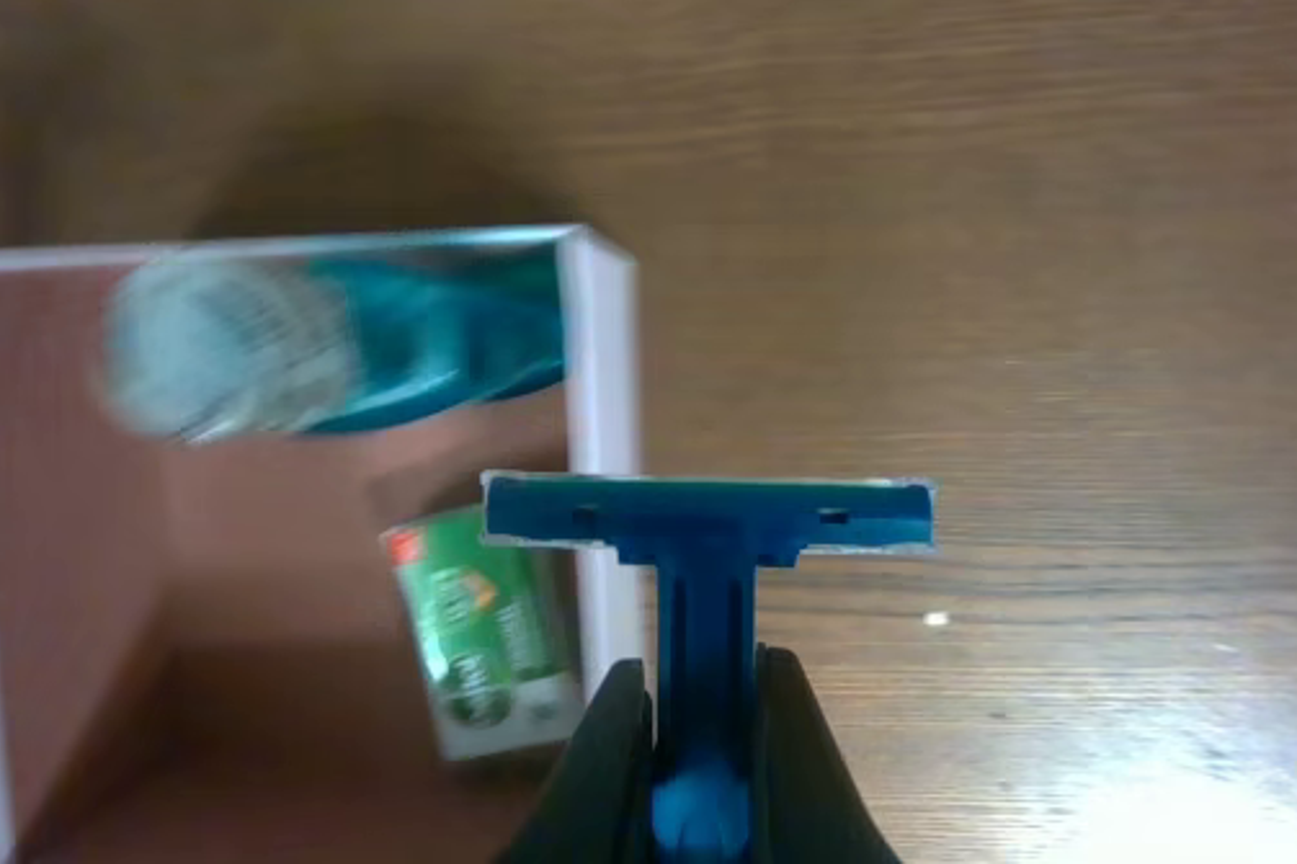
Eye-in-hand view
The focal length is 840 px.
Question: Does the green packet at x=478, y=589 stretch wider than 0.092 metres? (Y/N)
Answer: N

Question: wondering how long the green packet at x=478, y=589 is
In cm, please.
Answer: 8.7

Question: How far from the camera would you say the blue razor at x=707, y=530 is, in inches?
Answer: 3.2

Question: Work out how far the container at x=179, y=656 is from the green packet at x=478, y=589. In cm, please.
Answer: 14.3

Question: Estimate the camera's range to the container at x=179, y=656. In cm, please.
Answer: 33.4

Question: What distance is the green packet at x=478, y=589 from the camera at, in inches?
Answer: 11.4

